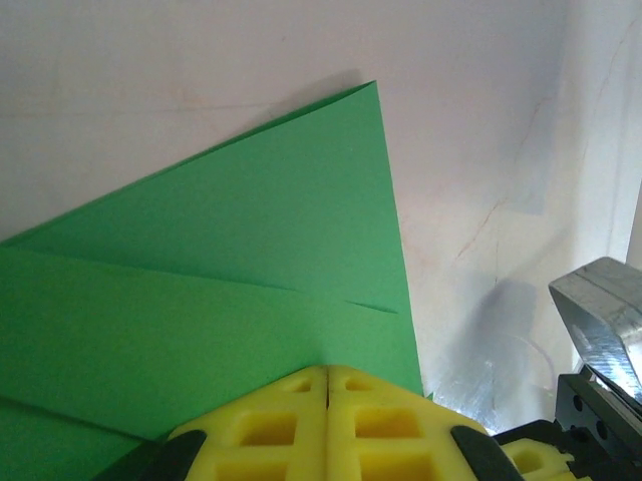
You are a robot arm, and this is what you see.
Compute the depth of the spot at 168,416 in camera coordinates. (Unit: mm) Leave out the unit.
Answer:
66
Which is further off, the spot at 449,438 or the spot at 493,250?
Answer:
spot at 493,250
Find the distance between the spot at 494,309 and the camera. (Unit: mm) Leave out the unit.
Answer:
177
Could you work out the distance between the spot at 449,438 and the spot at 455,310 (mm)? Leave out the unit.
Answer:
90
Estimate the distance from the camera to the spot at 616,402. (Unit: mm) Leave out the unit.
Answer:
160
So how far away from us is the spot at 305,341 in this picture (mm)? Leave out the unit.
Answer:
88
What's the camera's distance to the spot at 455,310 (mm)? Leave out the unit.
Answer:
147
distance from the spot at 305,341 to the spot at 616,402 (mm)? Leave out the unit.
Answer:
151
